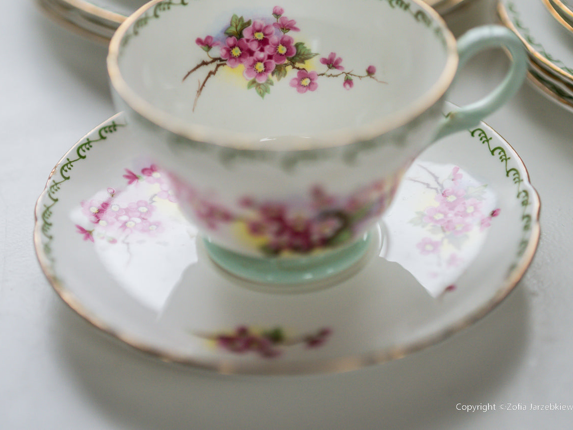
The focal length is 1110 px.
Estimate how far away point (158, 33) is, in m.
0.305
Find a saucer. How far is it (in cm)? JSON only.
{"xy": [285, 332], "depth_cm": 27.9}
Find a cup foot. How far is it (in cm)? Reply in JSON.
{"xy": [295, 267], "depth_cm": 29.4}
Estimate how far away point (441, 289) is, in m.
0.289
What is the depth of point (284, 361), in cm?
26.8
